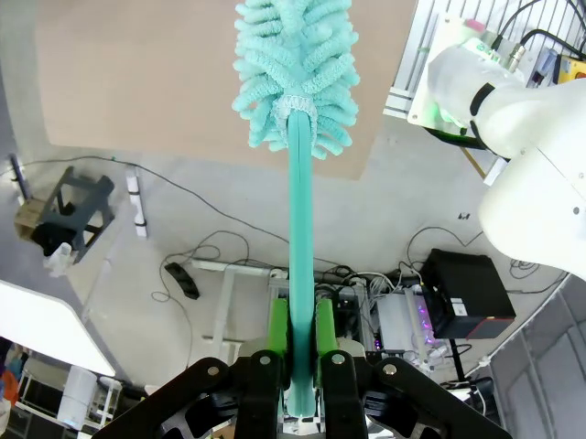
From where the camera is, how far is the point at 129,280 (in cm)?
215.9

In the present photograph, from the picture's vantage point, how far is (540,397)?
2.182 metres

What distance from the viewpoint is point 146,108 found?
474mm

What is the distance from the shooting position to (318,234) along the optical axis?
181.4 centimetres

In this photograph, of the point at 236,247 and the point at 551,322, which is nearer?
the point at 236,247

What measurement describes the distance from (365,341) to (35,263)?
254.6 cm

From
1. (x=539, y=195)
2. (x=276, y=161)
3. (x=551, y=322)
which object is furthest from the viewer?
(x=551, y=322)

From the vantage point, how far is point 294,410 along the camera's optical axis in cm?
12.3

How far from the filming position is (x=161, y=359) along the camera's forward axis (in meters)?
3.039

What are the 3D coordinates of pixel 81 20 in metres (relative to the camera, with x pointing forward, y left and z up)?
(0.364, 0.332, 0.317)

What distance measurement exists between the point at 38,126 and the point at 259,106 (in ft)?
6.358

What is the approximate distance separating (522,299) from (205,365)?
2977 mm

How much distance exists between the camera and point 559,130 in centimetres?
26.2

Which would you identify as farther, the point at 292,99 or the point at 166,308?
the point at 166,308

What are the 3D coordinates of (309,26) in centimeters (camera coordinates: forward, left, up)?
(14.1, -0.6, 9.6)

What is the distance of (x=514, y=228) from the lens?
0.316 meters

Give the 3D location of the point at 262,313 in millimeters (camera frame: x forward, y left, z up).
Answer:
(2262, 241, -614)

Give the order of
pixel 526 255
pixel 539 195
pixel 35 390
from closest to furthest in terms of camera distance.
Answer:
pixel 539 195
pixel 526 255
pixel 35 390

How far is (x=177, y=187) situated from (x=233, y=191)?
0.300 meters

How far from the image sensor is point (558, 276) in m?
2.156

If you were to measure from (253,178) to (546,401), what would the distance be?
3.159 meters

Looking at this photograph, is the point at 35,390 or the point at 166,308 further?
the point at 35,390
